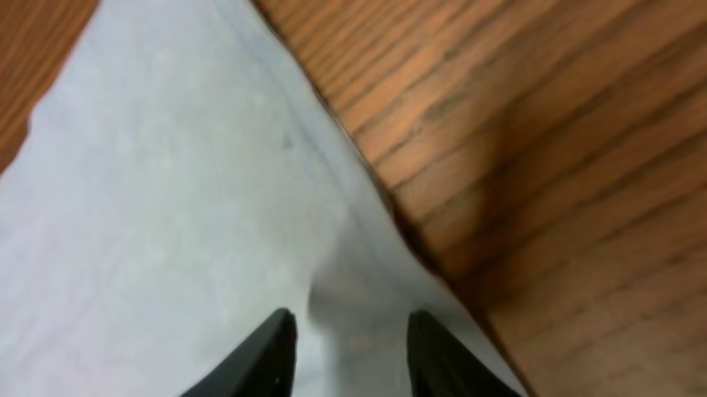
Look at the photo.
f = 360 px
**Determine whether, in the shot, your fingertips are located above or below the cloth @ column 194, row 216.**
below

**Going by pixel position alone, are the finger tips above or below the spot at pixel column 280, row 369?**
above

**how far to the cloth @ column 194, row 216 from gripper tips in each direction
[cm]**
5.8 to the left, 0.9 up and 4.6 forward

